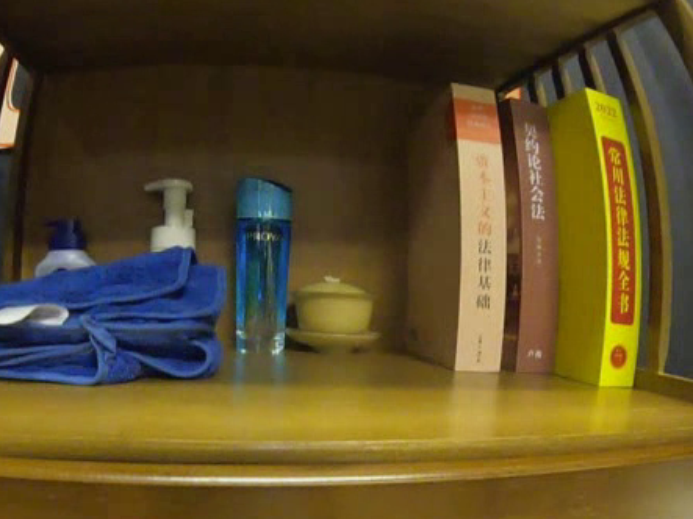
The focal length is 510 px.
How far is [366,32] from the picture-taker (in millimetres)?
494

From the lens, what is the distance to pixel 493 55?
52.0cm

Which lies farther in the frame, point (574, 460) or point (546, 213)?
point (546, 213)

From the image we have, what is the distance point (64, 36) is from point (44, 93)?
0.105 m

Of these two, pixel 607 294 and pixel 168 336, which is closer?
pixel 168 336

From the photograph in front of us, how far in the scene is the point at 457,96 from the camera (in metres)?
0.423

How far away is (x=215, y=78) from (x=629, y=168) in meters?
0.439

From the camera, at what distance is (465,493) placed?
163 mm

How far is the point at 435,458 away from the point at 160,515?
10.1 cm

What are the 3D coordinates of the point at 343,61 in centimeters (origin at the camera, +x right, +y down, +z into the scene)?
(0.8, -27.3, 56.7)

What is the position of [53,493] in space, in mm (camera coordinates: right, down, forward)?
(-95, 83, 129)

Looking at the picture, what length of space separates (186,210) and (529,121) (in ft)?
1.130

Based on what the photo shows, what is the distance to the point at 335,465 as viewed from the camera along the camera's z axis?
0.536 ft

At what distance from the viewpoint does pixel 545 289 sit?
0.414 m

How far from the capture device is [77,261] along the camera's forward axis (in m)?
0.450

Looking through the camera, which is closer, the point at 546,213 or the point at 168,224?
the point at 546,213

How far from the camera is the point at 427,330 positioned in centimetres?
46.9
